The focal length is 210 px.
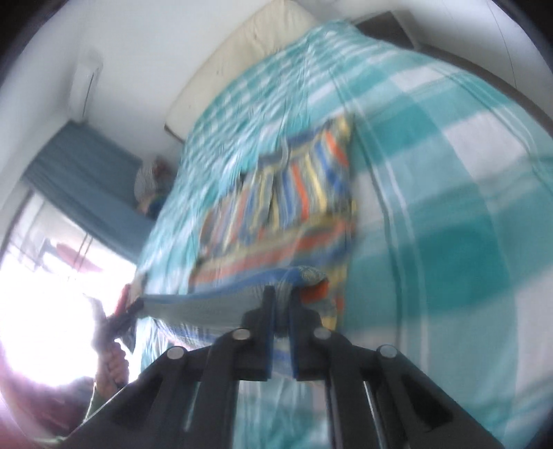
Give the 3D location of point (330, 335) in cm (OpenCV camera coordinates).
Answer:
(1.9, 3.6, 7.2)

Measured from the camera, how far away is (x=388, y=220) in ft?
0.56

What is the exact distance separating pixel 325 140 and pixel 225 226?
9.91 inches

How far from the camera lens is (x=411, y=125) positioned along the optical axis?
0.593 ft

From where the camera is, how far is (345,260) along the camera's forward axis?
17.9 centimetres

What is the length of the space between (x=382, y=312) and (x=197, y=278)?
36.2 cm

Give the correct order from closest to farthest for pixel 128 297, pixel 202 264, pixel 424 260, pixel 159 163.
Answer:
pixel 424 260 < pixel 202 264 < pixel 128 297 < pixel 159 163

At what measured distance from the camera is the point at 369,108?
0.24m

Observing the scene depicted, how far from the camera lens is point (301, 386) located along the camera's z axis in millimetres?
148

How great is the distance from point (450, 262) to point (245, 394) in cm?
22.9

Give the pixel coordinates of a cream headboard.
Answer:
(241,51)

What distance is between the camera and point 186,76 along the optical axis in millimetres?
1348

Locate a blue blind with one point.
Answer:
(79, 172)

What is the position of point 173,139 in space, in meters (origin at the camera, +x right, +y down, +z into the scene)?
(-1.157, -1.079, 1.943)

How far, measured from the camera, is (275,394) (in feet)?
0.53

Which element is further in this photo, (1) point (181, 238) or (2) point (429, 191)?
(1) point (181, 238)

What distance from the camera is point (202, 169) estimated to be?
3.362 feet

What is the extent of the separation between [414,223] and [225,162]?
25.22 inches

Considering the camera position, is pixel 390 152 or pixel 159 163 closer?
pixel 390 152
